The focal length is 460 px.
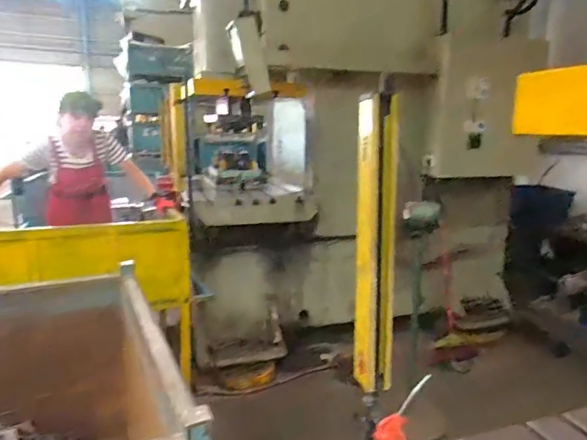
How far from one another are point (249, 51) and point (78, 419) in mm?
1753

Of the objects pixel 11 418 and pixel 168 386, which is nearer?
pixel 168 386

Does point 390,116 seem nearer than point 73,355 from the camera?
Yes

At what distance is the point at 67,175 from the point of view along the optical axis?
2182 millimetres

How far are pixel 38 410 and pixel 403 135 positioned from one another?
224.4cm

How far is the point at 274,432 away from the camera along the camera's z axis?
1900 mm

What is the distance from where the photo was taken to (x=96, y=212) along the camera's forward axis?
92.01 inches

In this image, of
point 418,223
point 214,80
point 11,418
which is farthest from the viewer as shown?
point 214,80

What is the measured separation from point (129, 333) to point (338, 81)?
5.438 ft

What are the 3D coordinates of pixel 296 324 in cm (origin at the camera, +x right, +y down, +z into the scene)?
(1.9, 62.5, 273.0)

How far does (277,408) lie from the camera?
194.0 centimetres

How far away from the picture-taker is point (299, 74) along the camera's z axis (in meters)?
2.732

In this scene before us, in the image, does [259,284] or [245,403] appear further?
[259,284]

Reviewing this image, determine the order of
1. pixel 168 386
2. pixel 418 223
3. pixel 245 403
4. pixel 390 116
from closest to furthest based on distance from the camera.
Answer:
pixel 390 116 < pixel 168 386 < pixel 245 403 < pixel 418 223

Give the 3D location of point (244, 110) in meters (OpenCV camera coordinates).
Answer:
(-0.299, -0.668, 2.801)

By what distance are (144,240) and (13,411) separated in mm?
806

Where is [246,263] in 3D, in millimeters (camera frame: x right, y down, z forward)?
(-281, 263, 2761)

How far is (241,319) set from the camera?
8.969 feet

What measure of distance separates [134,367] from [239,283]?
1043 mm

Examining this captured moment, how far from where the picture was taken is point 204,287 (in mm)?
2662

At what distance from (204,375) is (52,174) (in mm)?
1281

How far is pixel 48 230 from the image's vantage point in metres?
1.868

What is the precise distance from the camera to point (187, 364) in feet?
7.456
